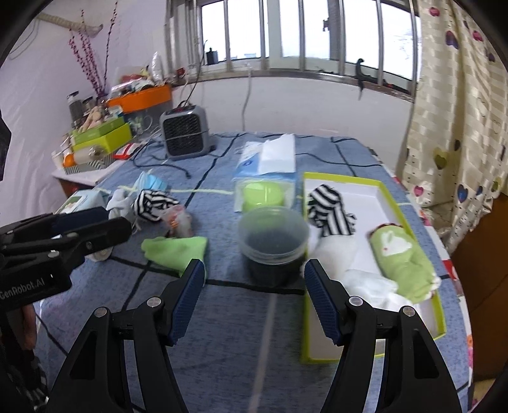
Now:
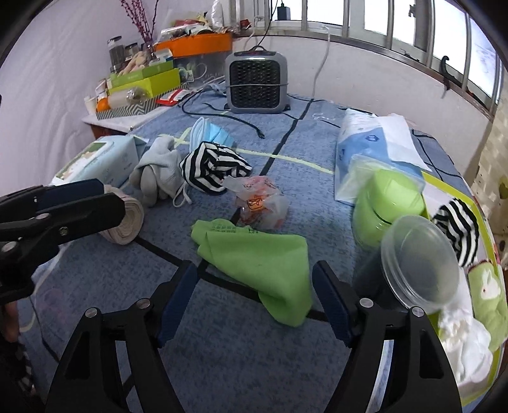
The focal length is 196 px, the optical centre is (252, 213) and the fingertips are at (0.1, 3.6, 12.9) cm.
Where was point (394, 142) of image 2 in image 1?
[270, 159]
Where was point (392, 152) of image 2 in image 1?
[263, 168]
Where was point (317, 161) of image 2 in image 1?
[226, 187]
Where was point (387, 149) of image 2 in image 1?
[258, 167]
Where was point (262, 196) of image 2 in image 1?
[175, 217]
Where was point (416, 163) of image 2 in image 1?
[284, 170]
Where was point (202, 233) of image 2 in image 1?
[146, 245]
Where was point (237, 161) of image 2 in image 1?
[165, 199]
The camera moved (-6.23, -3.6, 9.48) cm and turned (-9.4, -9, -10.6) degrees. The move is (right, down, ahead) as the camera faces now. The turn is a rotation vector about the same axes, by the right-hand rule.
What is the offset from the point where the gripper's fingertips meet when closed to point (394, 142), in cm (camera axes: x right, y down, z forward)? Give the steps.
Match in image 1: (270, 159)
Lens distortion: too large to triangulate
Depth by eye ≈ 15.3 cm
Right of the camera ≈ 14.6 cm
Down from the camera ≈ -7.3 cm
Offset = (right, down, depth) - fingertips = (14.6, -7.3, 15.3) - (0.1, 3.6, 12.9) = (14.5, -10.9, 2.4) cm
If I closed now, would that point be between the fingertips? no
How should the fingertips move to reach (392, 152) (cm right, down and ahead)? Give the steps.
Match in image 1: (263, 168)
Lens distortion: too large to triangulate
Depth by eye ≈ 13.8 cm
Right of the camera ≈ 12.8 cm
Down from the camera ≈ -5.5 cm
Offset = (right, down, depth) - fingertips = (12.8, -5.5, 13.8) - (0.1, 3.6, 12.9) = (12.7, -9.1, 0.9) cm
If I closed now, would that point be between the fingertips? no
